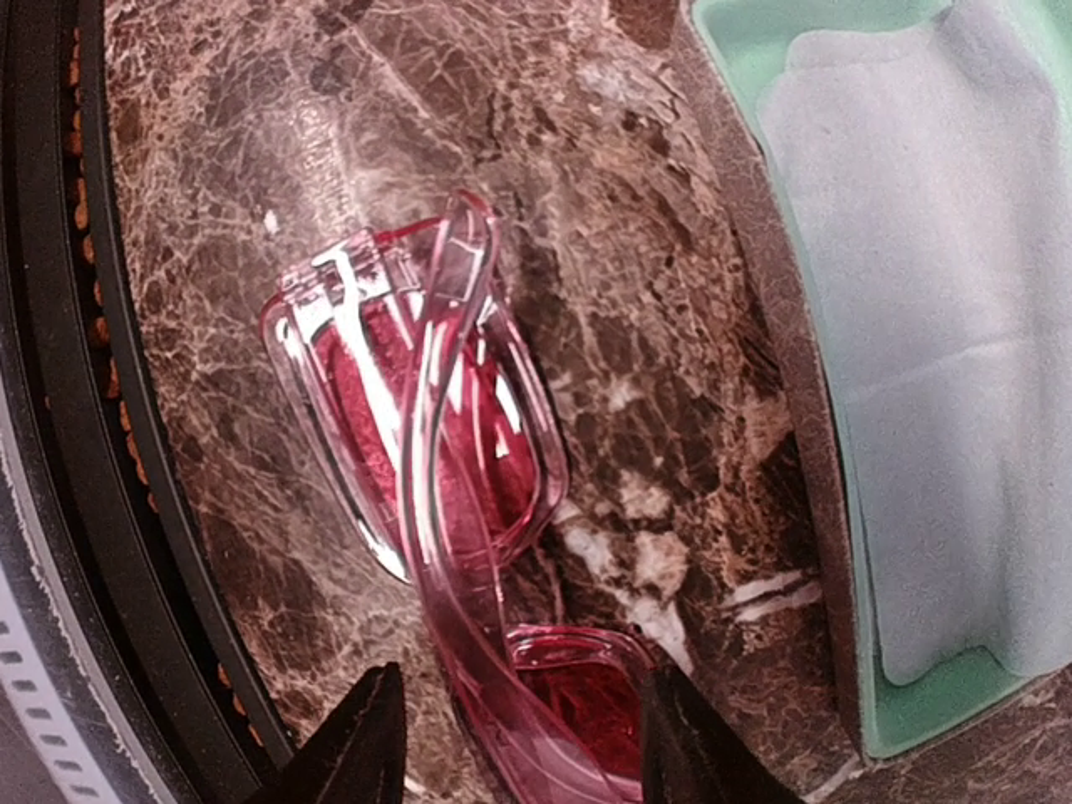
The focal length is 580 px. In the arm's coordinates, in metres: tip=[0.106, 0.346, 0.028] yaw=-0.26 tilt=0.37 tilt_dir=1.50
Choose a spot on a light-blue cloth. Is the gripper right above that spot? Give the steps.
Light-blue cloth: at (917, 141)
Going straight down, the gripper lands at: (528, 652)
Gap right in the picture ≈ 0.080 m
Gap up in the picture ≈ 0.105 m
Picture right, in the arm's axes = (cos(yaw), sin(yaw)) = (cos(-0.26), sin(-0.26)) = (0.966, -0.257)
Picture up, in the arm's axes = (-sin(yaw), cos(yaw)) = (0.257, 0.966)
Move = gap right × picture right + gap up × picture up = 0.080 × (0.966, -0.257) + 0.105 × (0.257, 0.966) = (0.104, 0.081) m
Target = tip + move = (0.106, 0.346) + (0.104, 0.081) = (0.210, 0.427) m
Length of the move = √(0.104² + 0.081²) = 0.132 m
Lined up (within 0.02 m)? 0.132 ≥ 0.02, so no
